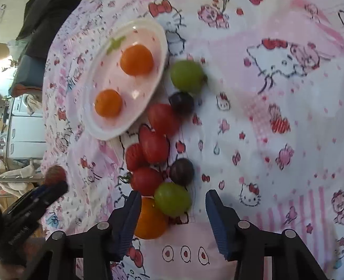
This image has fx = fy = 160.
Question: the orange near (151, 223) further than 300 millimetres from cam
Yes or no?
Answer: No

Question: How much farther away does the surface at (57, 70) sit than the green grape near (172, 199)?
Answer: Roughly 260 millimetres

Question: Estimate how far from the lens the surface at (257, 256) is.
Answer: Roughly 49 millimetres

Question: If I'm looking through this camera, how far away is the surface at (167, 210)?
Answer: Roughly 134 millimetres

